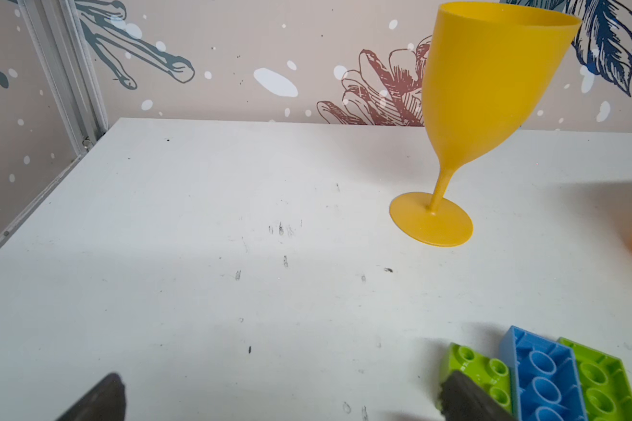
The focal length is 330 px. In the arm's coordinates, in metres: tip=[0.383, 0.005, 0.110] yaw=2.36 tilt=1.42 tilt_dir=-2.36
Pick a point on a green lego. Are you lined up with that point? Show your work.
Green lego: at (481, 368)
Going straight down, the gripper lands: below the picture
Offset right in the picture ≈ 0.118 m
Offset up in the picture ≈ 0.051 m
Picture right, in the arm's axes = (cos(yaw), sin(yaw)) = (cos(2.36), sin(2.36)) = (-0.710, 0.704)
Picture up, in the arm's axes = (-sin(yaw), cos(yaw)) = (-0.704, -0.710)
Move = offset right × picture right + offset up × picture up = 0.118 × (-0.710, 0.704) + 0.051 × (-0.704, -0.710) = (-0.120, 0.047) m
Target = tip + move = (0.383, 0.005) + (-0.120, 0.047) = (0.263, 0.052) m
Distance to move = √((-0.120)² + 0.047²) = 0.129 m
Lined up (within 0.02 m)? 0.129 ≥ 0.02, so no
